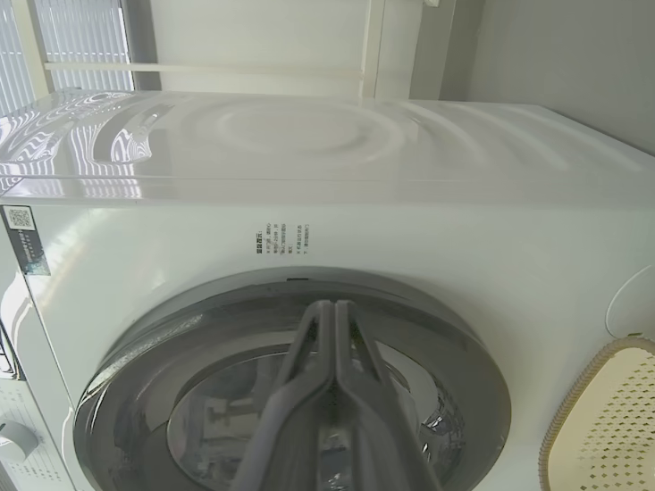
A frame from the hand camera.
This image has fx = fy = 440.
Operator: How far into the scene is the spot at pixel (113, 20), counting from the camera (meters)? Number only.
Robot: 1.144
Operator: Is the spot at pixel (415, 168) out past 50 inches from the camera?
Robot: no
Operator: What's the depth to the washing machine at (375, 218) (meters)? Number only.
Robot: 0.387
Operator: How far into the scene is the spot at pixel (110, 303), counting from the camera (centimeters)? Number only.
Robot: 40.0
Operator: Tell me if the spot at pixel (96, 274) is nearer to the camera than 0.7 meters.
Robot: yes
